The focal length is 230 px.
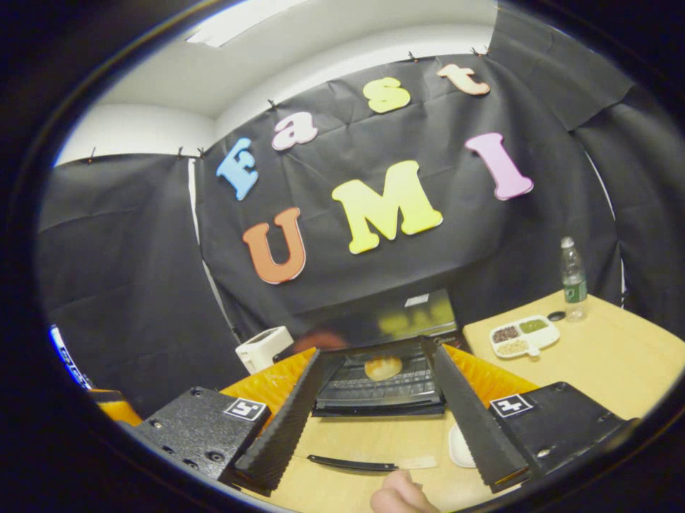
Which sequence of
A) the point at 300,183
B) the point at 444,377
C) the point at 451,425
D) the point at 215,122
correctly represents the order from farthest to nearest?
1. the point at 215,122
2. the point at 300,183
3. the point at 451,425
4. the point at 444,377

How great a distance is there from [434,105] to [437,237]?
66.0cm

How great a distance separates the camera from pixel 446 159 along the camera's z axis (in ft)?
2.328

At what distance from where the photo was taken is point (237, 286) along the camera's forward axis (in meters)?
1.000

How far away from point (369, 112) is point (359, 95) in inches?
6.16

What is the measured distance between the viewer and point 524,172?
58.9cm

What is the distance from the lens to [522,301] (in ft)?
2.005

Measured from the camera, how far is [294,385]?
9.9cm

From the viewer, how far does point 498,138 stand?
2.006 feet

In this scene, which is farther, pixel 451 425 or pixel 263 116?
pixel 263 116

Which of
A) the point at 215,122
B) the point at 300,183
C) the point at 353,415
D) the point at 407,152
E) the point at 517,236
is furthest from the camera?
the point at 215,122

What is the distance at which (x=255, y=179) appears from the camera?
96.8cm

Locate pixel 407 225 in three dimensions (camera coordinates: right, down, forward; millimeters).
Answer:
(223, -124, 766)

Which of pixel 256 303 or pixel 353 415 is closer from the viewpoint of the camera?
pixel 353 415

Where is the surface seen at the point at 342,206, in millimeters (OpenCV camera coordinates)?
(-2, -212, 848)

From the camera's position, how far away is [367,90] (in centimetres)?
80.7

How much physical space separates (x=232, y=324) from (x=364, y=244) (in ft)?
2.602

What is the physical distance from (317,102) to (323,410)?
1.306 meters

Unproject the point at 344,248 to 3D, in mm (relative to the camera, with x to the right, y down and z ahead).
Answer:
(6, -34, 842)

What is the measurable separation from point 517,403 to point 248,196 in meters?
1.138

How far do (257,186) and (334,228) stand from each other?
463mm

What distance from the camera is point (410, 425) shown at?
0.272m

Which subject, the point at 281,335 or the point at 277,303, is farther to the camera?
the point at 277,303
